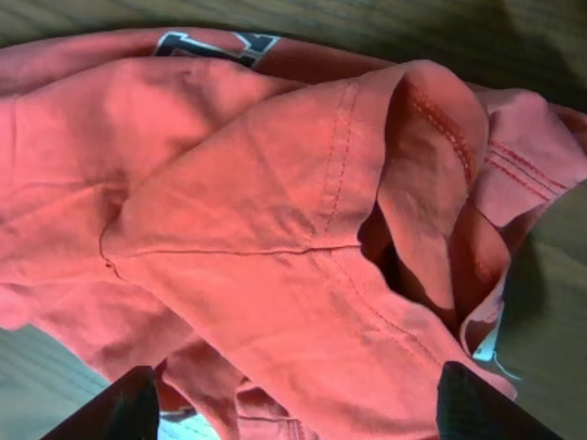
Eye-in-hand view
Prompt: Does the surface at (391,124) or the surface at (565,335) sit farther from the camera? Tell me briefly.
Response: That would be the surface at (565,335).

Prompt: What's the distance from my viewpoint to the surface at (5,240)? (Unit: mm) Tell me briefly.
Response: I'd say 260 millimetres.

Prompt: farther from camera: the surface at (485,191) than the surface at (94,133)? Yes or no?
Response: No.

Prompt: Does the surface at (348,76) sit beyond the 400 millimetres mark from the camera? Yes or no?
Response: No.

